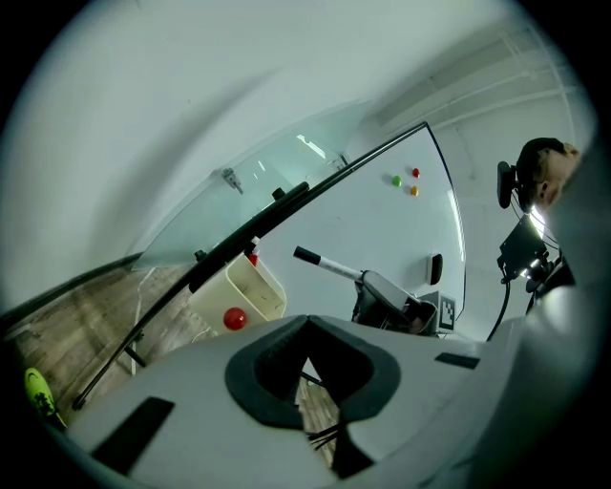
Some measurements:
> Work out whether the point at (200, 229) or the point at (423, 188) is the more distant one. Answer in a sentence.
Of the point at (200, 229) and the point at (423, 188), the more distant from the viewpoint is the point at (200, 229).
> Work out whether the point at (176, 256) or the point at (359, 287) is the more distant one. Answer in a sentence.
In this photo, of the point at (176, 256) and the point at (359, 287), the more distant one is the point at (176, 256).
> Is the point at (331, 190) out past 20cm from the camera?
yes
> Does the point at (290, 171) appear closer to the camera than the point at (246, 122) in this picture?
no
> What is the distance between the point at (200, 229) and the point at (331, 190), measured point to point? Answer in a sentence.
The Euclidean distance from the point at (200, 229) to the point at (331, 190) measures 122.5cm.
